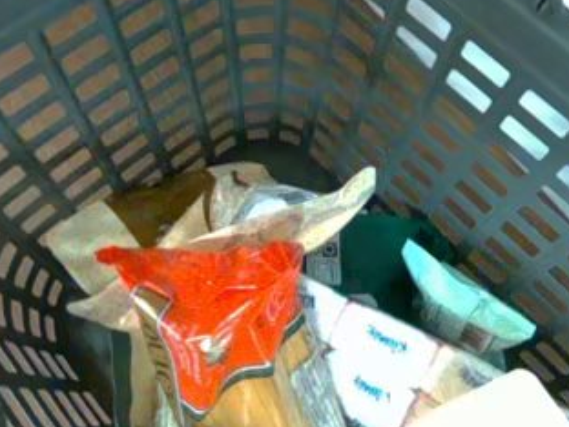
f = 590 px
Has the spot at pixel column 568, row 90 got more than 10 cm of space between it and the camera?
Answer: Yes.
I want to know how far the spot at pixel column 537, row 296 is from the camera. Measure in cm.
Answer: 35.2 cm.
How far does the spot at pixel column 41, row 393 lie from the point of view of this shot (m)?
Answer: 0.305 m.
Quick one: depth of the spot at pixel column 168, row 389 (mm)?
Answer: 242 mm.
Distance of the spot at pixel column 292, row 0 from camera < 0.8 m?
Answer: Yes.
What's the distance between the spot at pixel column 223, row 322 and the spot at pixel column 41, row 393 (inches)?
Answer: 5.2 in.
